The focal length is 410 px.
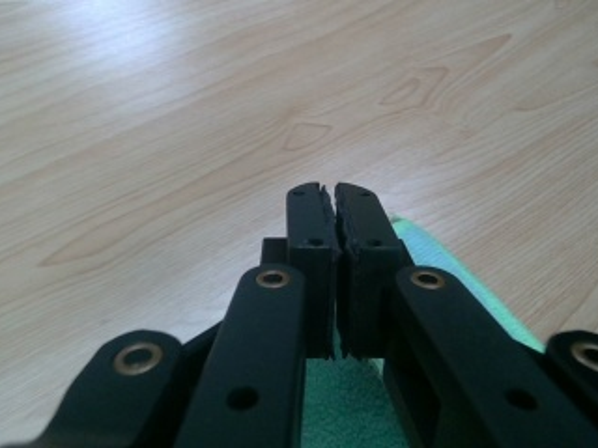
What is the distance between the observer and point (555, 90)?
10.61 inches

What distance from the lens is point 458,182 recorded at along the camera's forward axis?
0.728 feet

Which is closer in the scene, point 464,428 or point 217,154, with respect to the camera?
point 464,428

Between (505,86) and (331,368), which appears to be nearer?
(331,368)

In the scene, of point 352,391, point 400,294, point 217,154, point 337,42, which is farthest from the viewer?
point 337,42

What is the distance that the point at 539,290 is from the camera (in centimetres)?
19.8

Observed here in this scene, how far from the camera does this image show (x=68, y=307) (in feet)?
0.54

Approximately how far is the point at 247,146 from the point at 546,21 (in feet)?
0.85

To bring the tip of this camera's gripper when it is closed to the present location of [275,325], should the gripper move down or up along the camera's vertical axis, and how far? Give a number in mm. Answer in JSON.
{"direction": "down", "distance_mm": 21}

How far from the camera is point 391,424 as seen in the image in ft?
0.50

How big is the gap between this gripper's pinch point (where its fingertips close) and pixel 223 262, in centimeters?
8.8

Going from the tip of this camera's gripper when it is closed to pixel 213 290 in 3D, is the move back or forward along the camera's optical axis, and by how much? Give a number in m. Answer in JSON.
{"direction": "forward", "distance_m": 0.069}

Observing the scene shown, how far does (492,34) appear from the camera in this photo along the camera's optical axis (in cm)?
28.8

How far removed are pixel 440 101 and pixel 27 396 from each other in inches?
10.00

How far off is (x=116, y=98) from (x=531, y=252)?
0.23 meters

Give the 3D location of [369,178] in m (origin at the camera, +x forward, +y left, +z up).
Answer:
(0.215, -0.037, 0.024)

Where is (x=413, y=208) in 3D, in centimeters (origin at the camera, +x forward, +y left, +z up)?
(21.0, -6.0, 0.8)

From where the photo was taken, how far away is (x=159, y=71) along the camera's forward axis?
23.0 cm

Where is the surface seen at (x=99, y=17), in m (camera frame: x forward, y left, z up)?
(0.243, 0.120, 0.125)

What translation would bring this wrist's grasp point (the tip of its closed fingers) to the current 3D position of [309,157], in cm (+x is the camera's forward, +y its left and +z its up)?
(10.8, 0.0, 3.1)

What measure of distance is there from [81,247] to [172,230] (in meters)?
0.04

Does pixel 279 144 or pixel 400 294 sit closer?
pixel 400 294

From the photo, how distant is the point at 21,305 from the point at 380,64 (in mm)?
232

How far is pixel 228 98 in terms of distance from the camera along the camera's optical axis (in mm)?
228

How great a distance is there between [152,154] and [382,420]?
161 millimetres

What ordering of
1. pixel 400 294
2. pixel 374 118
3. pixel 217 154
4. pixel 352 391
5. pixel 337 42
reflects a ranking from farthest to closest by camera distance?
pixel 337 42 > pixel 374 118 > pixel 217 154 > pixel 352 391 > pixel 400 294

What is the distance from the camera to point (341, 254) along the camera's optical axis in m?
0.10
